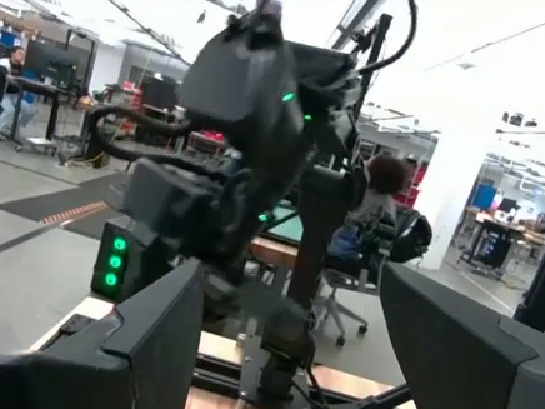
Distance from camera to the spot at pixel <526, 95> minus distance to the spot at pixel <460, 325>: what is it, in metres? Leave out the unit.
5.14
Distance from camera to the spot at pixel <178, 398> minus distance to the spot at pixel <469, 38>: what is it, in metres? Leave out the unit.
-4.89
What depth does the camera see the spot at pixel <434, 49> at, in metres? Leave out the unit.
5.25
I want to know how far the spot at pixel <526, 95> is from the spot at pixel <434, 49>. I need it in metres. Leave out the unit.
1.32
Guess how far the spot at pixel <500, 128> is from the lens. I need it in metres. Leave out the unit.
5.30
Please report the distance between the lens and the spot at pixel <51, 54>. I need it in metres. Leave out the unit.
5.48
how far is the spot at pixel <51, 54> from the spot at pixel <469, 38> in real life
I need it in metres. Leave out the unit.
5.43
